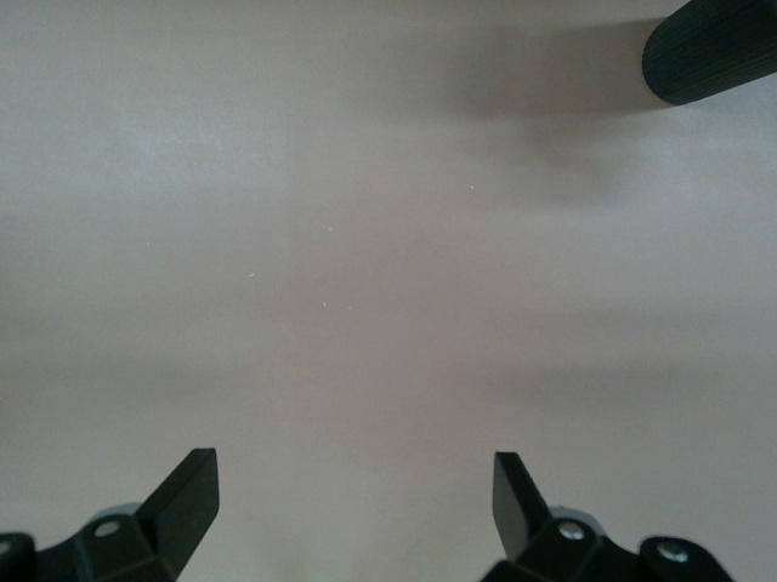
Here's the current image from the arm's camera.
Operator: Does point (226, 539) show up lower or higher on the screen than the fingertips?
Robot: Point (226, 539) is lower in the photo.
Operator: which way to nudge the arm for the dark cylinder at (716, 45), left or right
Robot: In the photo, the dark cylinder at (716, 45) is found to the right of the gripper.
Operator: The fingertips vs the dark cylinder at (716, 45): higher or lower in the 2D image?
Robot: In the 2D image, the fingertips appear lower than the dark cylinder at (716, 45).
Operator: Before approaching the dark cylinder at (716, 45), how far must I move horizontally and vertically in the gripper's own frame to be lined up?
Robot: In the gripper's own frame, pointing the fingers straight at the dark cylinder at (716, 45) calls for a shift of 0.284 meters right and 0.238 meters up.
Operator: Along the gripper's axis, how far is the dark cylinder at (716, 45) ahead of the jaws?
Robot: The gripper's remaining advance to be level with the dark cylinder at (716, 45) is 0.250 meters.
